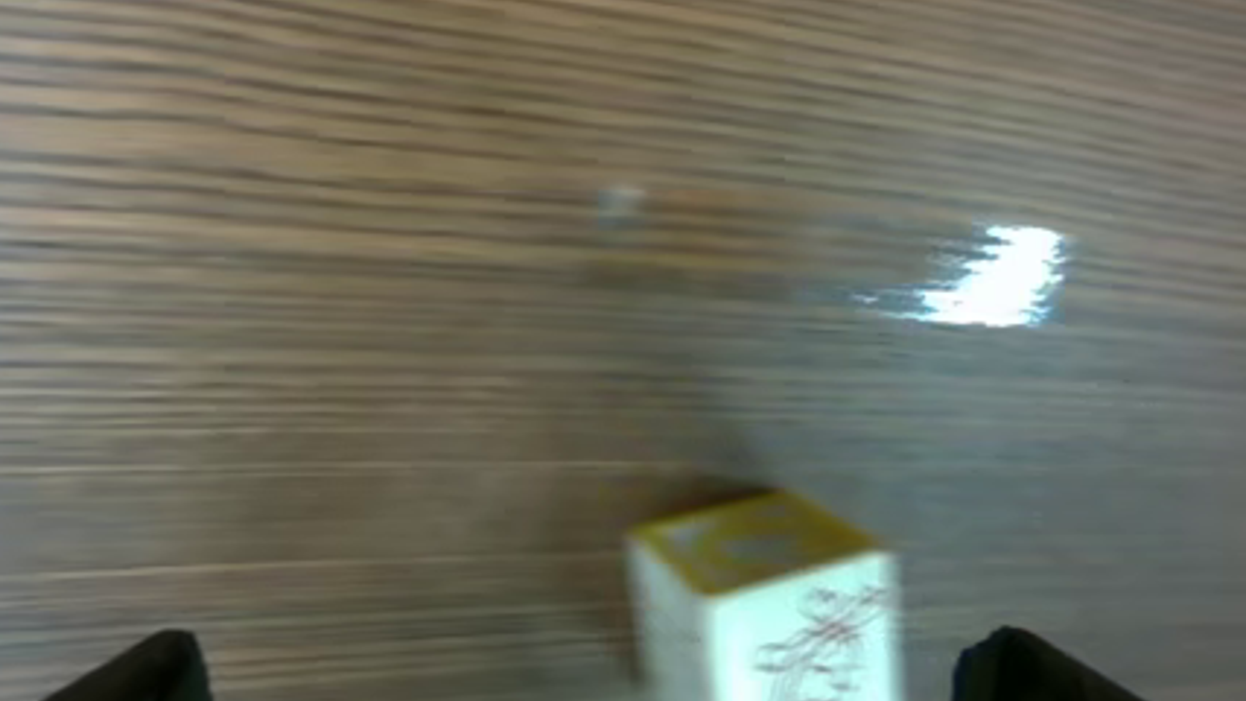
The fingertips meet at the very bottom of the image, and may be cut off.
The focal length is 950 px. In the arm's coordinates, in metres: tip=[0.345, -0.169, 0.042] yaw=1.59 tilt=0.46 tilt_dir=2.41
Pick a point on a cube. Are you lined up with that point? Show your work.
Cube: at (763, 579)
Going straight down, the gripper lands at: (483, 523)
Gap right in the picture ≈ 0.033 m
Gap up in the picture ≈ -0.003 m
Picture right, in the arm's axes = (cos(yaw), sin(yaw)) = (cos(1.59), sin(1.59)) = (-0.019, 1.000)
Picture up, in the arm's axes = (-sin(yaw), cos(yaw)) = (-1.000, -0.019)
Move = gap right × picture right + gap up × picture up = 0.033 × (-0.019, 1.000) + (-0.003) × (-1.000, -0.019) = (0.002, 0.033) m
Target = tip + move = (0.345, -0.169) + (0.002, 0.033) = (0.347, -0.136) m
Distance to move = √(0.002² + 0.033²) = 0.033 m
Lined up (within 0.02 m)? 0.033 ≥ 0.02, so no
